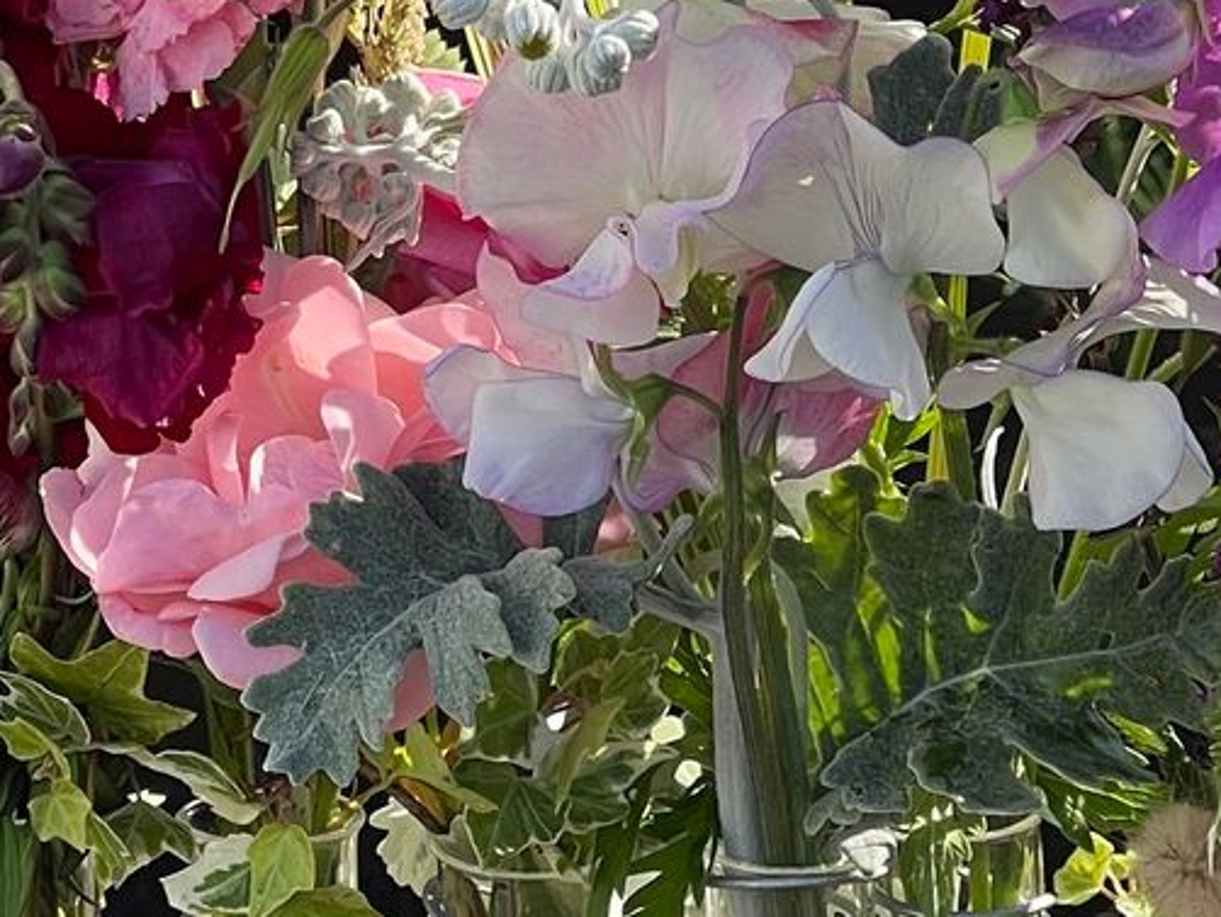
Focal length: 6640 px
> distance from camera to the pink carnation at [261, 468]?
The camera is 87 cm from the pink carnation at [261, 468].
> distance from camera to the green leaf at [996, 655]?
The camera is 88 cm from the green leaf at [996, 655].
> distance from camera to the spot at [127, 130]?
The camera is 88 cm from the spot at [127, 130].
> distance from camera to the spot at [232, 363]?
The camera is 89 cm from the spot at [232, 363].
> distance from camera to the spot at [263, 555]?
The camera is 86 cm from the spot at [263, 555].
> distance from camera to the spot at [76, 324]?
The camera is 86 cm from the spot at [76, 324].
